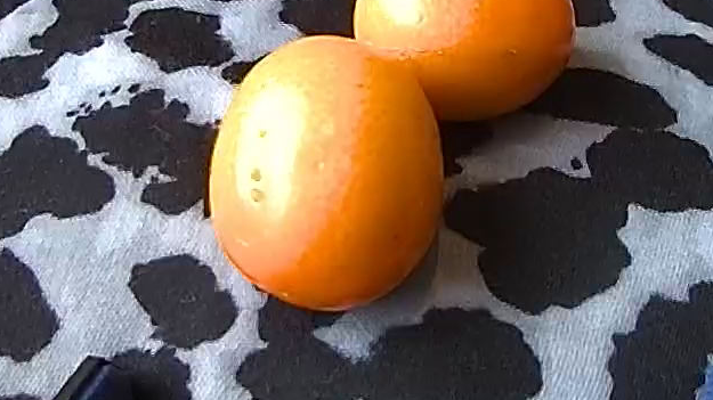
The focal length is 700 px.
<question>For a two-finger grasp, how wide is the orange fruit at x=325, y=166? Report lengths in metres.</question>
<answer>About 0.035 metres.</answer>
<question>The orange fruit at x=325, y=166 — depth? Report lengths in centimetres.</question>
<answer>About 9.8 centimetres.</answer>
